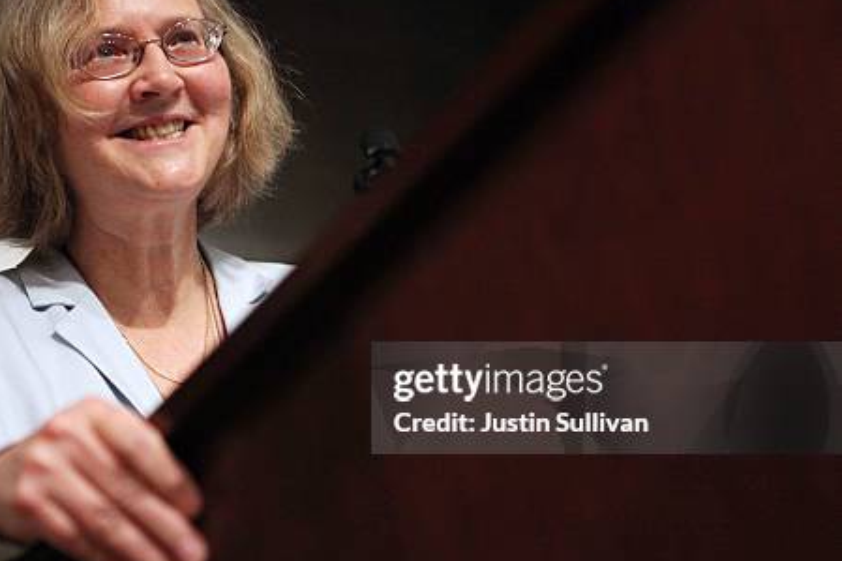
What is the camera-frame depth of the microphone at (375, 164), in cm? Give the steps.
Edges: (374, 129), (364, 191)
True span across the line of sight ≈ 4.0 cm
Span in pixels = √((374 − 364)² + (191 − 129)²) = 63 px
Focal length ≈ 3640 px
Depth = focal length × true span / span in pixels = 3640 × 4.0 / 63 = 231.1 cm
